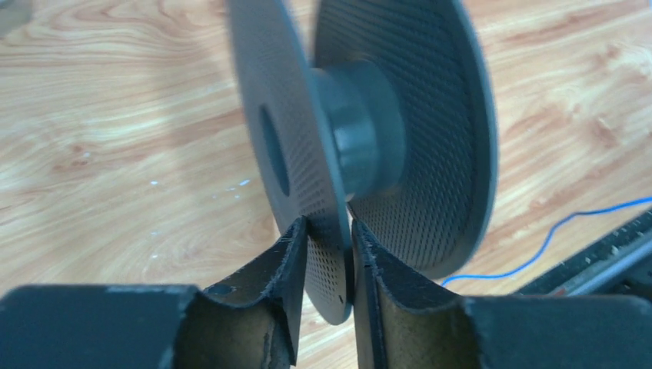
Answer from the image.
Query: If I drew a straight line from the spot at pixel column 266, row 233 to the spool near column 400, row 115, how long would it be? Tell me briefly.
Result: Around 17.4cm, point to point.
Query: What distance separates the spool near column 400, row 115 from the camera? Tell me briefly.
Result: Estimated at 15.3cm.
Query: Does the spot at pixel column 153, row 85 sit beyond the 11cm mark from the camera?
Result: yes
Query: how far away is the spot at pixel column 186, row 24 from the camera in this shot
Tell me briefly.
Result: Maybe 27.5cm.
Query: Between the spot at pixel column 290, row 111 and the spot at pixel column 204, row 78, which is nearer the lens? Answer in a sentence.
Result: The spot at pixel column 290, row 111 is closer.
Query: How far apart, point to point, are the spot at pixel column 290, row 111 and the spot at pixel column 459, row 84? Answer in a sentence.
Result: My estimate is 6.6cm.
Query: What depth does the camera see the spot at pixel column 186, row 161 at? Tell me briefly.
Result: Around 27.0cm.
